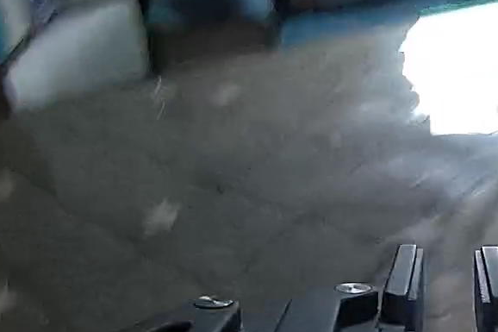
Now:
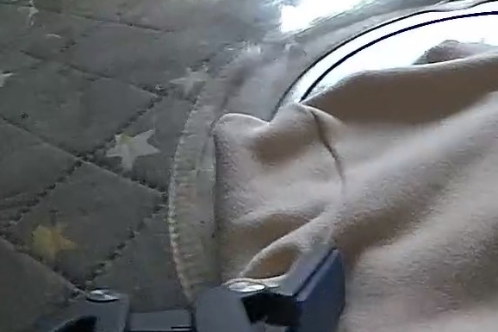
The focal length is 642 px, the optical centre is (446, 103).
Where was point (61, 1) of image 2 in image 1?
[219, 111]
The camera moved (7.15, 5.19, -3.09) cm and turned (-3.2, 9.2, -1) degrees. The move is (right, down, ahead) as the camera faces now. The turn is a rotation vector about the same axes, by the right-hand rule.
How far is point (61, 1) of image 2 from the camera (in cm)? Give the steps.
In image 1: (219, 111)
Lens distortion: too large to triangulate
Estimated depth ≈ 40.1 cm
